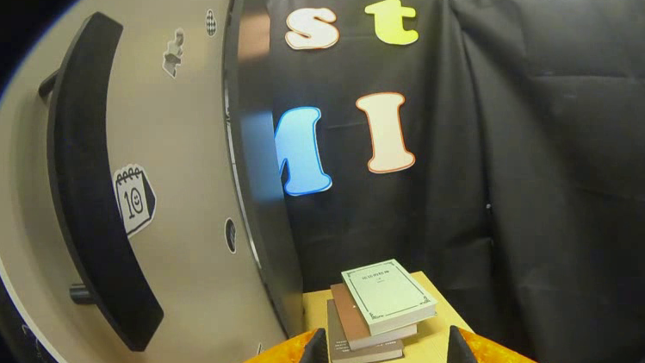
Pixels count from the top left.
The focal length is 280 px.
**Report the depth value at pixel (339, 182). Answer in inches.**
around 39.2 inches

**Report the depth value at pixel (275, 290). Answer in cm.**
around 42.6 centimeters

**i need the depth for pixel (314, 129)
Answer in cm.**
around 98.2 centimeters

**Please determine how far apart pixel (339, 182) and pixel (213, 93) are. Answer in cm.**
around 70.4 centimeters

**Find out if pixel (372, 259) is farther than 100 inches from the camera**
no

